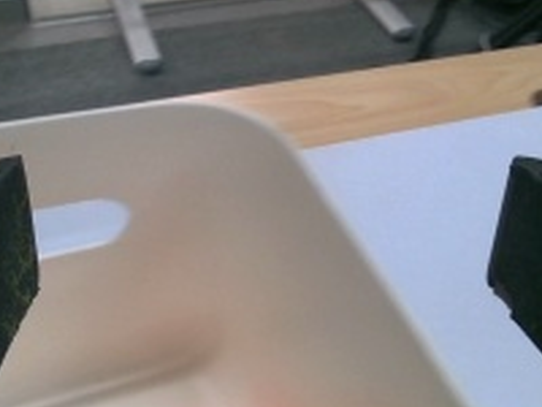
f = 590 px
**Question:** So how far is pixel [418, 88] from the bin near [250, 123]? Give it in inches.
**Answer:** 14.1

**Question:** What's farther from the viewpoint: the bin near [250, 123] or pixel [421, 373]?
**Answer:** bin near [250, 123]

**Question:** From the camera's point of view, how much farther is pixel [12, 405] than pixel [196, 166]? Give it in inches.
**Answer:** 1.9

